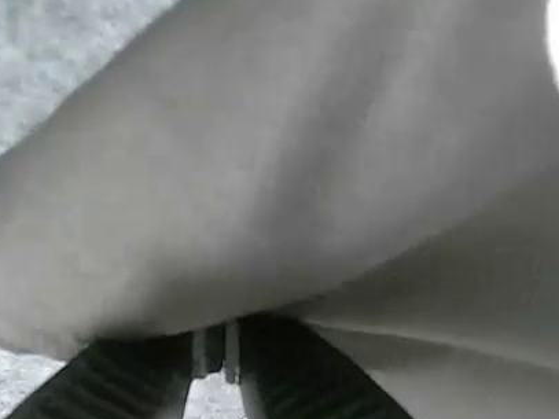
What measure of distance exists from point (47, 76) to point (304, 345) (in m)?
0.063

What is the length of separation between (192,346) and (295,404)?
0.097ft

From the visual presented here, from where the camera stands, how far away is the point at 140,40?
9.2cm

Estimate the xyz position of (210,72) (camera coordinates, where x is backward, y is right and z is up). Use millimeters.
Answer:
(-94, -10, 21)

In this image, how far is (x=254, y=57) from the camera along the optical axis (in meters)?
0.091

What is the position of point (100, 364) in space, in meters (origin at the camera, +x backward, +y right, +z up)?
(-0.102, -0.029, -0.026)

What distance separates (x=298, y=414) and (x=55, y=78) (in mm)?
64

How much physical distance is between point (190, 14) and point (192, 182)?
0.029m

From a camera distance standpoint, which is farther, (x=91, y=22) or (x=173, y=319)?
(x=173, y=319)

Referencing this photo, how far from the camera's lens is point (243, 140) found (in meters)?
0.100

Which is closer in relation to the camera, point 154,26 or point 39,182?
point 154,26

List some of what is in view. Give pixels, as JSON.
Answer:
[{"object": "dark shirt", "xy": [337, 139]}]

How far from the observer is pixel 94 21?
0.295 ft

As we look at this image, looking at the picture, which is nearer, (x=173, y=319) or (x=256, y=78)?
(x=256, y=78)

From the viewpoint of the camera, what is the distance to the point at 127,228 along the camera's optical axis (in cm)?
11.0

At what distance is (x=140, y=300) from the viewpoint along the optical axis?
118 millimetres

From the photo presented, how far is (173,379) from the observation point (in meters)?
0.106

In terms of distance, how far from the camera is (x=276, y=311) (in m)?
0.122
